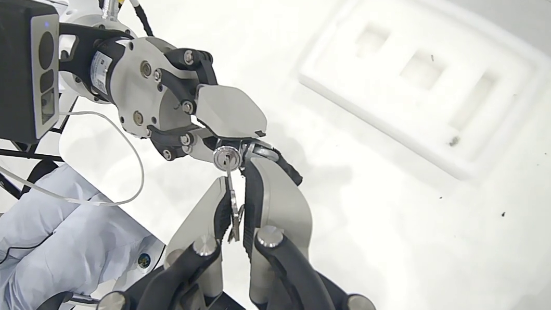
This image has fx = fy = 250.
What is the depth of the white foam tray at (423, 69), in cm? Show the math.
Real size ≈ 21.9 cm
Opposite edges: (387, 133), (462, 8)
Apparent size = √((462 − 387)² + (133 − 8)²) = 146 px
Distance from the camera = focal length × real size ÷ apparent size = 250 × 21.9 ÷ 146 = 37.5 cm
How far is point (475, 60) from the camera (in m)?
0.335
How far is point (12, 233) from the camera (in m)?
0.708
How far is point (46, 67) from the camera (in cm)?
14.2
